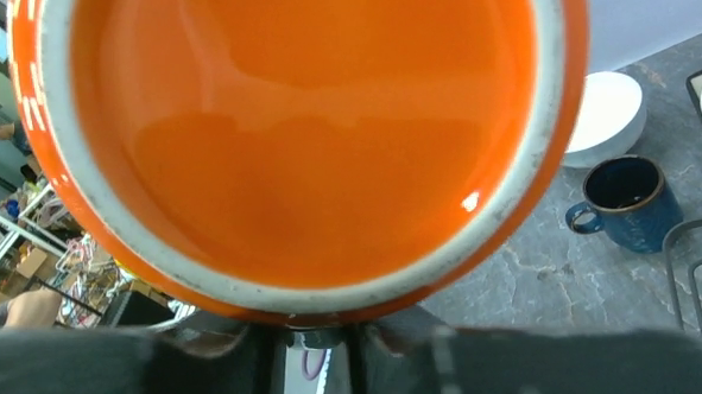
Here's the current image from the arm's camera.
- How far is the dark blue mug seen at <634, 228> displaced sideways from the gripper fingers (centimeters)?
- Right 28.0 centimeters
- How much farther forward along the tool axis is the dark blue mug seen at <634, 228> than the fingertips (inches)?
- 5.8 inches
